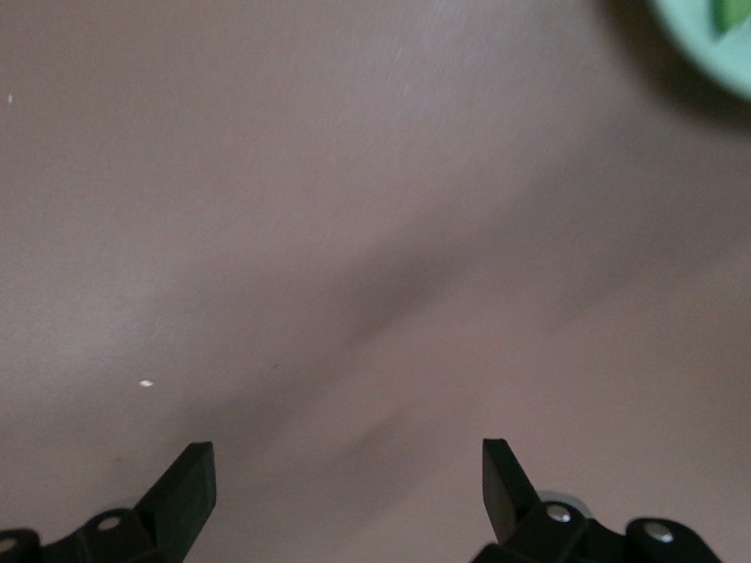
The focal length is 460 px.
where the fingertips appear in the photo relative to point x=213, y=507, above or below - Above.
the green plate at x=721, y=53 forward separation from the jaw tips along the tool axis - 5 cm.
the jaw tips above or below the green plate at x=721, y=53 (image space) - Below.
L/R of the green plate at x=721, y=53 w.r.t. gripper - Right.
